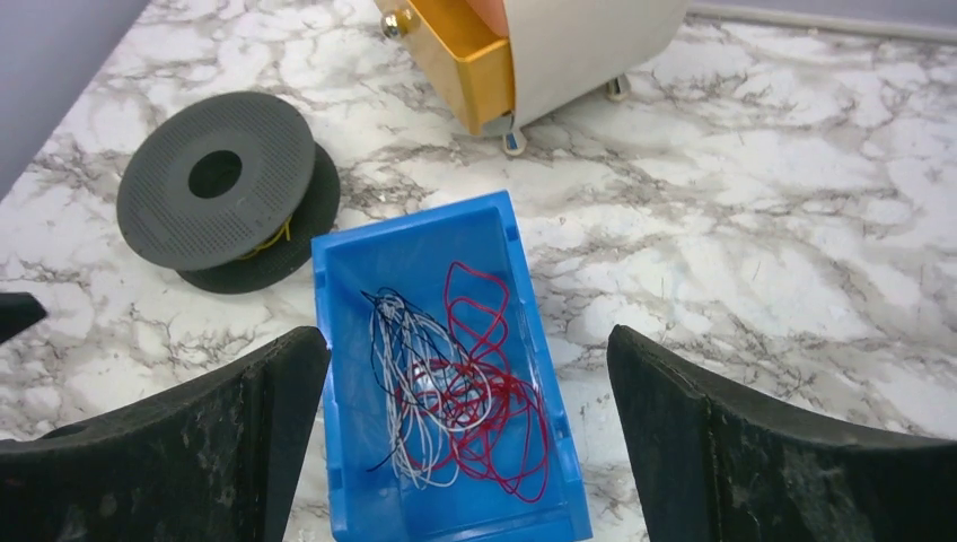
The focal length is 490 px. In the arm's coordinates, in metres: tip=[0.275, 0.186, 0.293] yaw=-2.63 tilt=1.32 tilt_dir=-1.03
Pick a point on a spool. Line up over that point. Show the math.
Spool: at (227, 198)
Where the gripper would land: (519, 441)
Error right in the image ≈ -0.256 m
Error up in the image ≈ 0.212 m
Image right, in the arm's axes = (cos(yaw), sin(yaw)) = (cos(-2.63), sin(-2.63)) = (-0.872, -0.490)
Image up, in the arm's axes = (-sin(yaw), cos(yaw)) = (0.490, -0.872)
Move = error right · image right + error up · image up = -0.256 · (-0.872, -0.490) + 0.212 · (0.490, -0.872) = (0.327, -0.059) m
Goal = tip + move = (0.275, 0.186) + (0.327, -0.059) = (0.602, 0.127) m
Length of the move = √(0.327² + (-0.059)²) = 0.332 m
Already lined up (within 0.02 m)? 0.332 ≥ 0.02, so no
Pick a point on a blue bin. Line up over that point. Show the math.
Blue bin: at (396, 253)
Where the gripper would land: (519, 441)
Error right in the image ≈ -0.085 m
Error up in the image ≈ 0.133 m
Image right, in the arm's axes = (cos(yaw), sin(yaw)) = (cos(-2.63), sin(-2.63)) = (-0.872, -0.490)
Image up, in the arm's axes = (-sin(yaw), cos(yaw)) = (0.490, -0.872)
Move = error right · image right + error up · image up = -0.085 · (-0.872, -0.490) + 0.133 · (0.490, -0.872) = (0.139, -0.074) m
Goal = tip + move = (0.275, 0.186) + (0.139, -0.074) = (0.414, 0.112) m
Length of the move = √(0.139² + (-0.074)²) = 0.157 m
Already lined up (within 0.02 m)? 0.157 ≥ 0.02, so no
